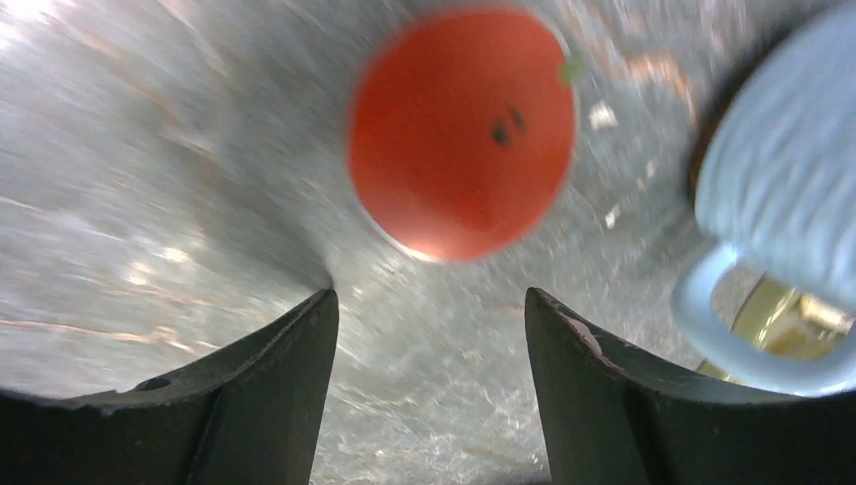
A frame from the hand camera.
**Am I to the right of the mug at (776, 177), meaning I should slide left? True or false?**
false

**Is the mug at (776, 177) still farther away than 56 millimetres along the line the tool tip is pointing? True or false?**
false

